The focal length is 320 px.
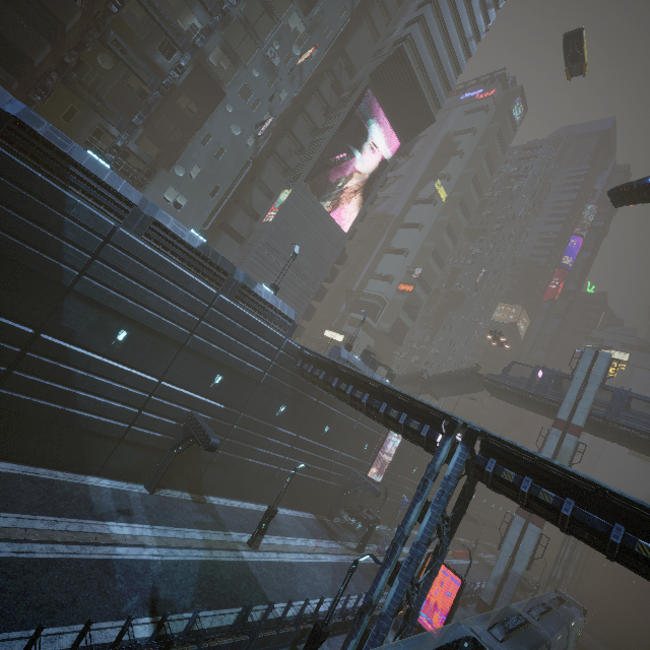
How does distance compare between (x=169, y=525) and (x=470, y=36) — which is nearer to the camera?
(x=169, y=525)

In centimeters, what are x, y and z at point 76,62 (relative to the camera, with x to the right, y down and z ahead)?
(-1729, -1828, 2262)

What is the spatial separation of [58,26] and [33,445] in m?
24.9

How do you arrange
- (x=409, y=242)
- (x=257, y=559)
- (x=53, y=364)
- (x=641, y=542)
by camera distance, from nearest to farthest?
(x=641, y=542), (x=53, y=364), (x=257, y=559), (x=409, y=242)

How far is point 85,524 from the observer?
14164 millimetres

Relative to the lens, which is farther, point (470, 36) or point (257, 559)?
point (470, 36)

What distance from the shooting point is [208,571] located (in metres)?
15.6

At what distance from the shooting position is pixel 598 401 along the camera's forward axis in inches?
1407

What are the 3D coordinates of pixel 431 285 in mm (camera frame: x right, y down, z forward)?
(20614, -7595, 63125)

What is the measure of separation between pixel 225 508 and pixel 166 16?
35141mm

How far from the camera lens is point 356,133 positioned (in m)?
55.0

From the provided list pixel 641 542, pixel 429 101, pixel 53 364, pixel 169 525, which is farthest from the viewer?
pixel 429 101

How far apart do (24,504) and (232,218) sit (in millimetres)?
27026

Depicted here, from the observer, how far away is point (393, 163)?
4128 cm

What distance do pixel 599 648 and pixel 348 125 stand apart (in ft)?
278

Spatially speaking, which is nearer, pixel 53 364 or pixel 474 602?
pixel 53 364

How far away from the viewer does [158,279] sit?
17266mm

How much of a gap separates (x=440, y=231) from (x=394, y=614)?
59.4m

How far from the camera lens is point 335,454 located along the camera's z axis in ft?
97.2

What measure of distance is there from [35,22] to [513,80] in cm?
8463

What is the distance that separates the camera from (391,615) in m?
13.1

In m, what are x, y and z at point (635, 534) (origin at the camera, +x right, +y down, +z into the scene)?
(10.08, 6.81, 10.55)

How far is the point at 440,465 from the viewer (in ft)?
48.1
